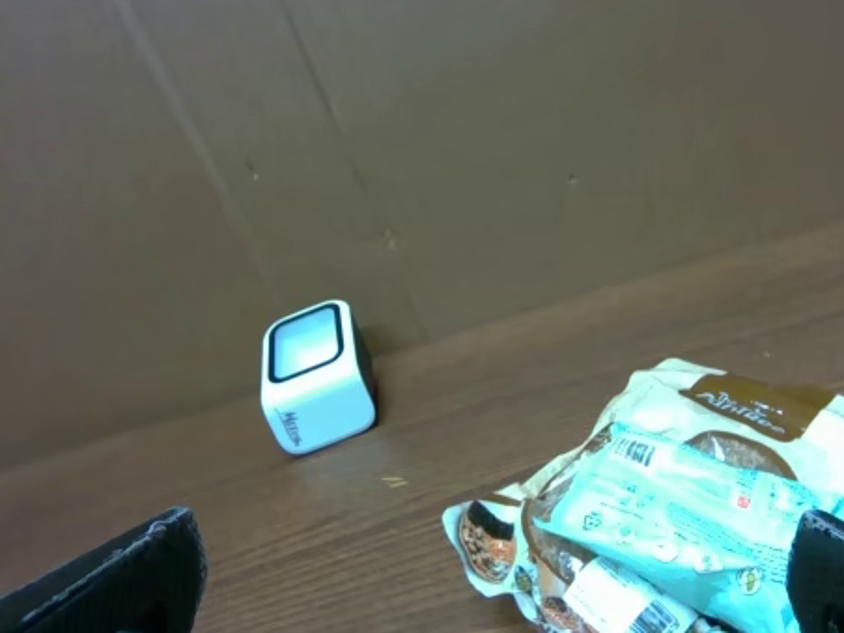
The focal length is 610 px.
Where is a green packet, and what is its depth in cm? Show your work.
Position in the image: (691, 518)
Opposite edges: (668, 592), (718, 459)
Size in the image = sqrt((718 - 668)^2 + (592 - 459)^2) = 142 px
Physical size: about 6.7 cm
Depth = focal length * physical size / size in the image = 610 * 6.7 / 142 = 28.8 cm
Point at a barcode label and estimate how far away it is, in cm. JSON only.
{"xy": [654, 624], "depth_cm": 25.9}
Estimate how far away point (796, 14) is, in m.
0.507
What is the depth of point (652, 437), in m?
0.314
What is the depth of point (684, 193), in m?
0.578
